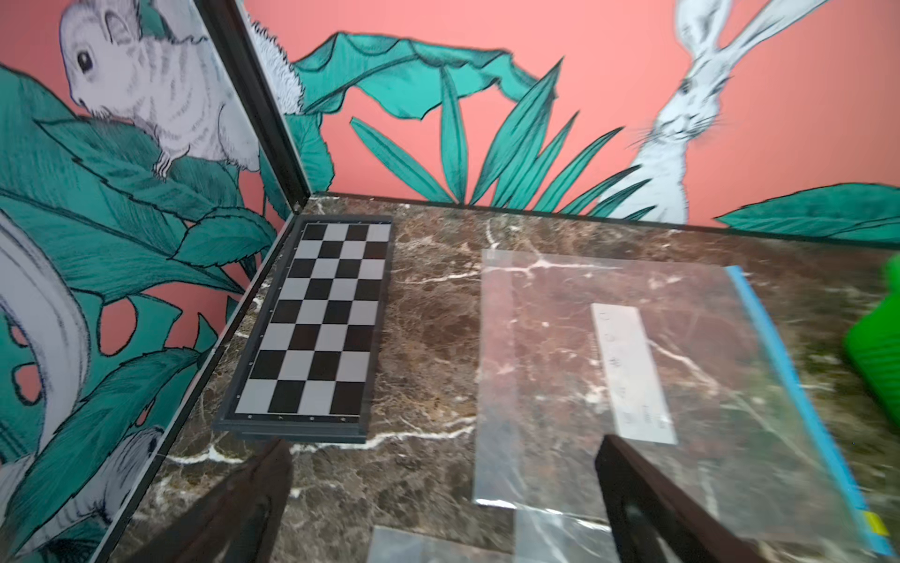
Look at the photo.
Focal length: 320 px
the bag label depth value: 13.1in.
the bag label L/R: Right.
